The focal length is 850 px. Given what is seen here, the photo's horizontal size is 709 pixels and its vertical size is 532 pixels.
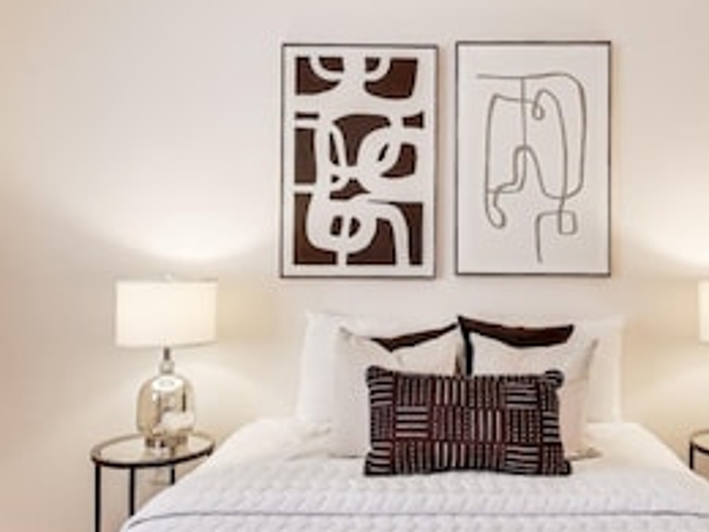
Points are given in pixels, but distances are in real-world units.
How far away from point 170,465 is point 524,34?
6.89ft

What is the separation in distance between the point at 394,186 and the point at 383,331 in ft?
2.03

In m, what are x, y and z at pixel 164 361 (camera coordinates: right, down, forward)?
(-0.70, 0.36, 3.26)

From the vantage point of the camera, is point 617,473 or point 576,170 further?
point 576,170

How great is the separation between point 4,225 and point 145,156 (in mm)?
633

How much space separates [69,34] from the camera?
11.4 feet

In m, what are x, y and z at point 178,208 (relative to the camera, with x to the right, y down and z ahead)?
(-0.68, -0.23, 3.44)

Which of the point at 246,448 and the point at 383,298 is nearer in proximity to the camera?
the point at 246,448

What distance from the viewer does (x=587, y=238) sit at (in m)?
3.25

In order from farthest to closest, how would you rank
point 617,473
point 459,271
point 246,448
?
point 459,271, point 246,448, point 617,473

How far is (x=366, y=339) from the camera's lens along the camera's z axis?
2887 millimetres

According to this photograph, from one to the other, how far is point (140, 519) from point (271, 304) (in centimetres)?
128

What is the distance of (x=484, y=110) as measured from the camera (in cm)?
329

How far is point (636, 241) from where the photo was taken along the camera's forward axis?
128 inches

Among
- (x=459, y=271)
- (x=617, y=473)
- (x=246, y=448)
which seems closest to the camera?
(x=617, y=473)

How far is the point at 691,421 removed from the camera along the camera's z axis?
3242mm

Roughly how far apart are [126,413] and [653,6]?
2643 mm

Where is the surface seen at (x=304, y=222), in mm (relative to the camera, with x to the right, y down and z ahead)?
(-186, -173, 3365)

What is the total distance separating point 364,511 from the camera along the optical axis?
2203 millimetres

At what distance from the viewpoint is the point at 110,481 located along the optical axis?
3491 millimetres

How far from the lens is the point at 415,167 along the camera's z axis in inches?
131

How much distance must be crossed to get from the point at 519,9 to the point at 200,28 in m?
1.27
